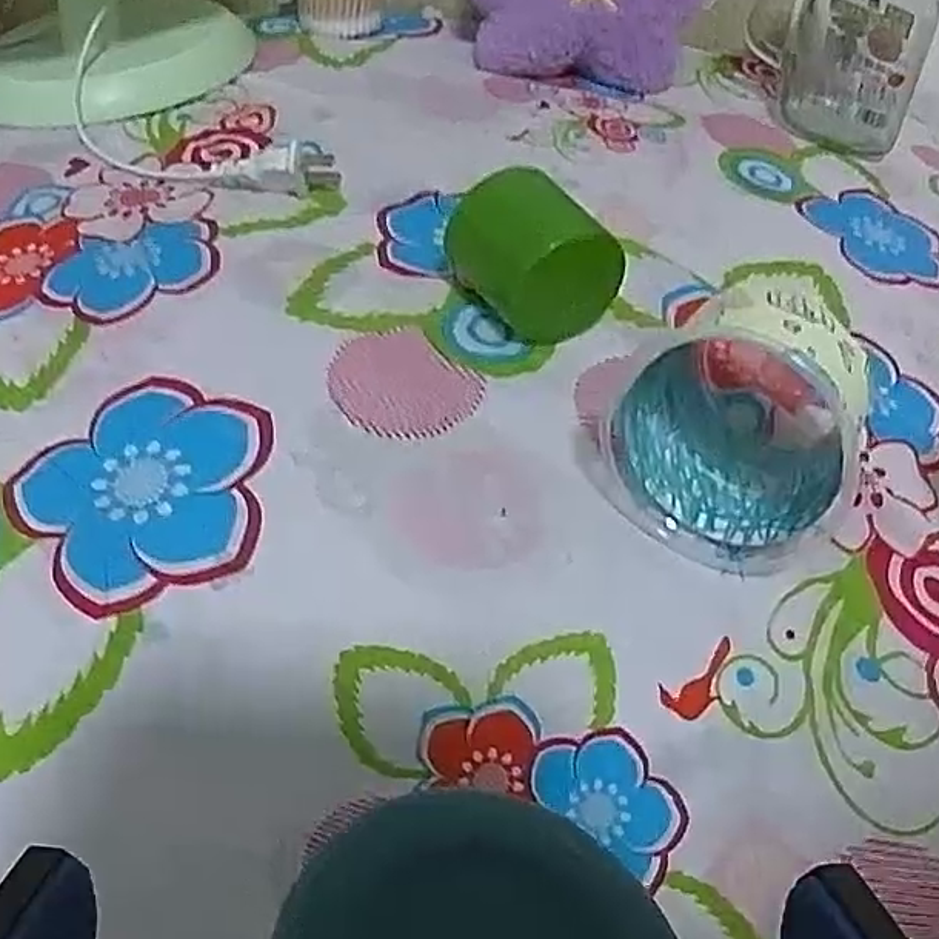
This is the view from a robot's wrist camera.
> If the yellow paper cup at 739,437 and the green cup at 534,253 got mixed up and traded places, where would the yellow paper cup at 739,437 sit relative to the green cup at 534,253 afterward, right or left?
left
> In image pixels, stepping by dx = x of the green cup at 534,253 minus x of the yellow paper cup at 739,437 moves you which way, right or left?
left
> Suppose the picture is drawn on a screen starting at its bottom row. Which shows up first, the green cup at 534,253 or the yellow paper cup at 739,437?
the yellow paper cup
